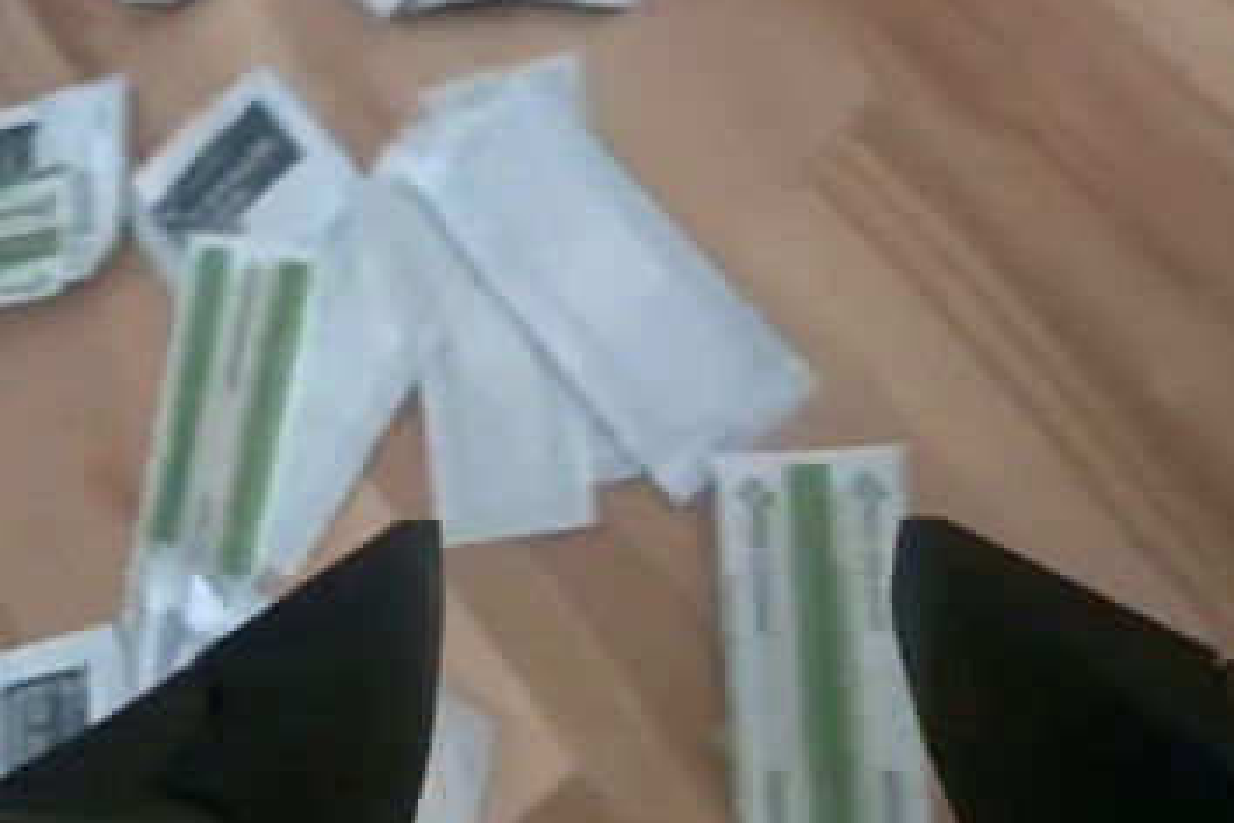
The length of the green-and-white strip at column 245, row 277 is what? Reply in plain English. Measured along its longest side, the green-and-white strip at column 245, row 277 is about 0.072 m.
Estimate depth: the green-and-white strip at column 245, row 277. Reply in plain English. Measured from the camera, the green-and-white strip at column 245, row 277 is 0.251 m away.
